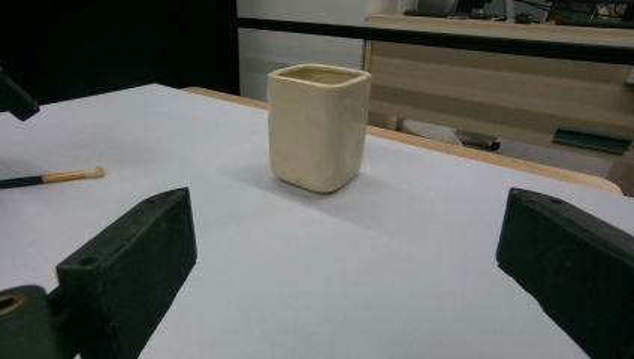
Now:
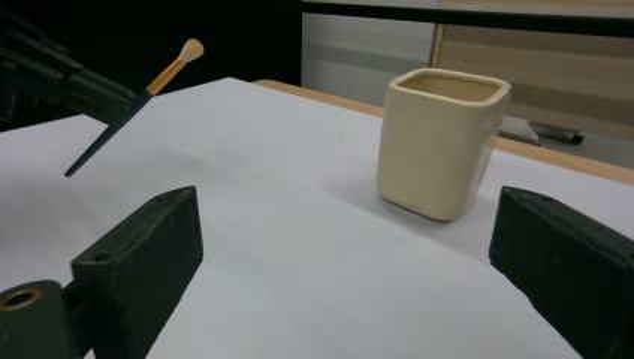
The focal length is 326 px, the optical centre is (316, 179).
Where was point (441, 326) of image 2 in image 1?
[302, 269]
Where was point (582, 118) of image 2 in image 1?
[490, 124]
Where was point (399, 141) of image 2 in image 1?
[281, 123]
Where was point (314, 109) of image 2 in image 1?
[232, 110]
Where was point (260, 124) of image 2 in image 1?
[176, 123]
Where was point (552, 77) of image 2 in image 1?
[464, 88]
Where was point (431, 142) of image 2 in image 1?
[303, 121]
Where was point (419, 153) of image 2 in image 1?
[296, 132]
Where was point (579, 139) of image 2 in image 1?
[496, 145]
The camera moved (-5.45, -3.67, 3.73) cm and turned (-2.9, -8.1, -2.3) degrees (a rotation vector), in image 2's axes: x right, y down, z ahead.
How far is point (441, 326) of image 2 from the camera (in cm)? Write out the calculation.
Match in image 1: (302, 269)
Lens distortion: small
Corrected for the turn = (302, 269) rotated by (2.9, 8.1, 2.3) degrees = (345, 252)
Disparity in x = 345 - 441 = -96 px
Pixels from centre = 345 - 316 = 29 px
Depth = (focal length * move right - pixels from centre * move ahead) / disparity = (326 * (-5.45) - 29 * 3.73) / (-96) = (-1776.7 - 108.17) / (-96) = -1884.87 / (-96) = 19.6 cm
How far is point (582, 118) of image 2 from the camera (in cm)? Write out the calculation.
Match in image 1: (490, 124)
Lens distortion: small
Corrected for the turn = (490, 124) rotated by (2.9, 8.1, 2.3) degrees = (559, 110)
Disparity in x = 559 - 582 = -23 px
Pixels from centre = 559 - 316 = 243 px
Depth = (focal length * move right - pixels from centre * move ahead) / disparity = (326 * (-5.45) - 243 * 3.73) / (-23) = (-1776.7 - 906.39) / (-23) = -2683.09 / (-23) = 116.7 cm
